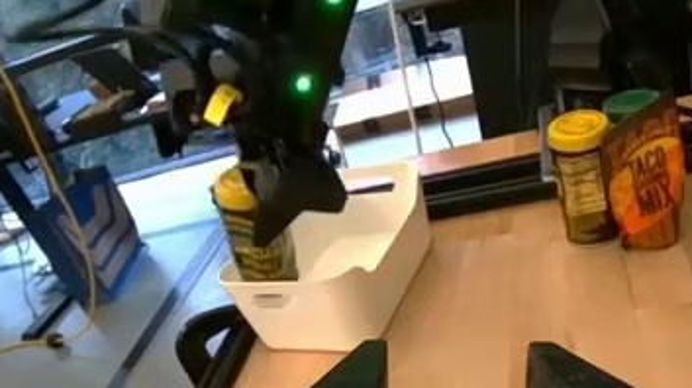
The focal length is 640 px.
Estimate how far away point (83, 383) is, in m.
2.269
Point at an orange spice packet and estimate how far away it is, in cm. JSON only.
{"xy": [643, 153], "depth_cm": 48.7}
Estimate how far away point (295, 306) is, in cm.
51.4
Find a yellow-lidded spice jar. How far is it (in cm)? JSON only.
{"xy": [579, 128], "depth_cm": 50.8}
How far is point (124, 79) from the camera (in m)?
2.137
